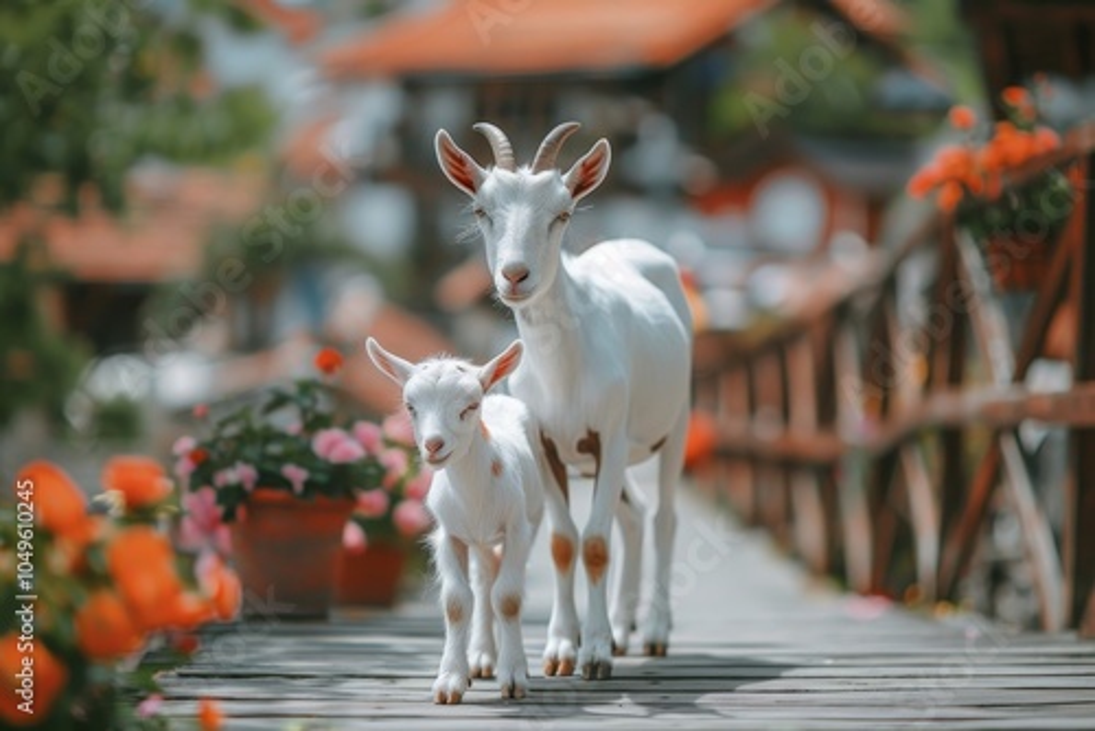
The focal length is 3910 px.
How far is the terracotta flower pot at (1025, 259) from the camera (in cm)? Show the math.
Edges: (986, 249), (1054, 249)
True size ≈ 30.7 cm
Size in pixels = 1054 − 986 = 68 px
Distance from the camera = focal length × true size ÷ size in pixels = 3910 × 30.7 ÷ 68 = 1765.2 cm
